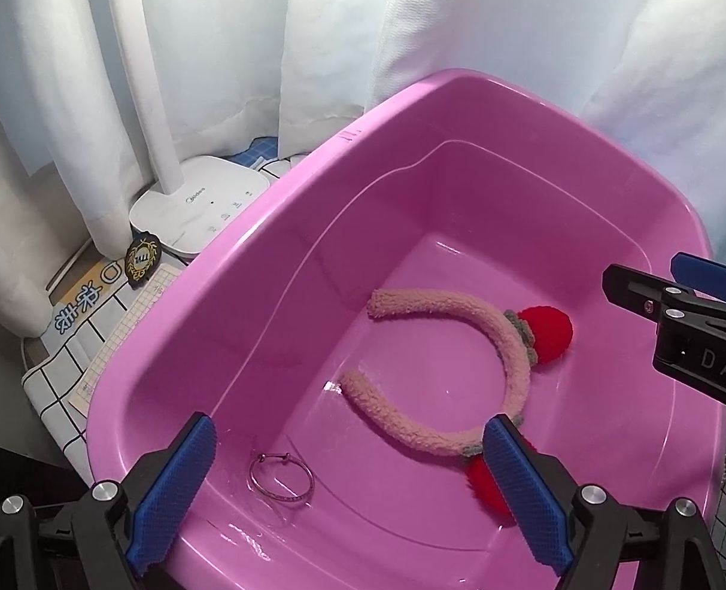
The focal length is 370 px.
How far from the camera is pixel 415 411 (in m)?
0.29

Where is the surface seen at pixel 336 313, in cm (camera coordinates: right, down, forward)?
(-2.0, 1.3, 26.8)

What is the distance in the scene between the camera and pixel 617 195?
0.819 ft

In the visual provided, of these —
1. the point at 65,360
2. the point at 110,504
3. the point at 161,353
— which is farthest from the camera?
the point at 65,360

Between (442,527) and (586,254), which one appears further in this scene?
(586,254)

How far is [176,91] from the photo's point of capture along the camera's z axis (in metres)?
0.30

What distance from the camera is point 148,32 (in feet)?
0.74

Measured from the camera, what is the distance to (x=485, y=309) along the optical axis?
1.035ft

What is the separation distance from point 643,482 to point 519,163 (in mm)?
263

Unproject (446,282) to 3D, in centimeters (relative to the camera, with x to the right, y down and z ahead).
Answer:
(8.3, -1.3, 36.0)

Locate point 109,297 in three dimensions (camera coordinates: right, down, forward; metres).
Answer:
(-0.264, -0.001, 0.319)

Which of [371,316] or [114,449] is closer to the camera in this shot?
[114,449]

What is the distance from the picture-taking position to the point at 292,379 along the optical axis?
241mm

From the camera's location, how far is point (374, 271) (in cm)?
30.5

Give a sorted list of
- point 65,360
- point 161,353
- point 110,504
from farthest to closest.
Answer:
point 65,360 > point 161,353 > point 110,504

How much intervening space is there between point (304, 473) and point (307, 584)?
0.538 feet

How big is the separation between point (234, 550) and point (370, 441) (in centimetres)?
19.2

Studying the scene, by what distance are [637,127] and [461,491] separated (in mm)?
327

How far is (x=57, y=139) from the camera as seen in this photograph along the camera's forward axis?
0.663 ft

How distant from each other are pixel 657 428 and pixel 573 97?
0.26m

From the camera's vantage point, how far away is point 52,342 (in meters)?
0.28

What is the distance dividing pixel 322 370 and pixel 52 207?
349 mm

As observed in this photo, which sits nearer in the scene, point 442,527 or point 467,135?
point 442,527
